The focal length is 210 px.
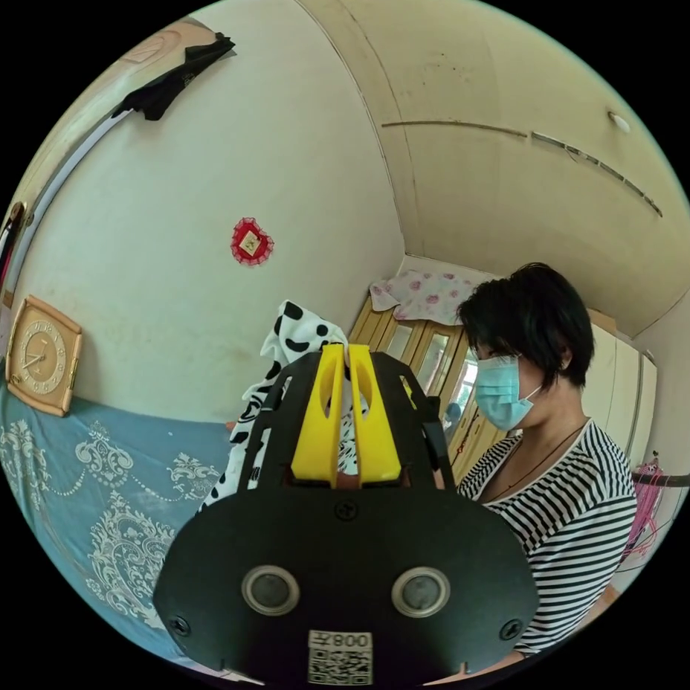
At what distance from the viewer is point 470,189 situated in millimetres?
1616

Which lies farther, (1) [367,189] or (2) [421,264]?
(2) [421,264]

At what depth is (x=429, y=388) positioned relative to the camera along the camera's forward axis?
6.336ft

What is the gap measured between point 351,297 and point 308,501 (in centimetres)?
229.2

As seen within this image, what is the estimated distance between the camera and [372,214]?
207.6 centimetres

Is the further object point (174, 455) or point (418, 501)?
point (174, 455)

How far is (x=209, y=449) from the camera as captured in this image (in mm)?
894

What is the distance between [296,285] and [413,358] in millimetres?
1348

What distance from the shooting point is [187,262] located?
0.80 m

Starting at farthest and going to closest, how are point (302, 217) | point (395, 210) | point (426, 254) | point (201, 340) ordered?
point (426, 254)
point (395, 210)
point (302, 217)
point (201, 340)

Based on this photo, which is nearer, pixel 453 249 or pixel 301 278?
pixel 301 278

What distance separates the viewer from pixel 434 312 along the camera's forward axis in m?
2.04

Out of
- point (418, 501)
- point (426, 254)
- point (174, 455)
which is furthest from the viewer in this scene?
point (426, 254)

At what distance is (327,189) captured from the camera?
139.6cm

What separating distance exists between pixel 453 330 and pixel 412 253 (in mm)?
1863

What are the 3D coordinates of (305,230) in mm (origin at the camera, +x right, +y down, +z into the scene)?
(-287, -839, 1390)

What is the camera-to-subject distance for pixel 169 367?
86.1 centimetres

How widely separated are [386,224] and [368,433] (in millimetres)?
2876

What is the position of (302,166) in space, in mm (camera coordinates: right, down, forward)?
(-293, -1242, 1121)

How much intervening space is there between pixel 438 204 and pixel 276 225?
6.673 feet

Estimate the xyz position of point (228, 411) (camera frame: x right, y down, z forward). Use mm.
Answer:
(-824, 462, 1291)

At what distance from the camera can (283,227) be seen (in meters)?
1.22

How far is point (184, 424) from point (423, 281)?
259.6cm
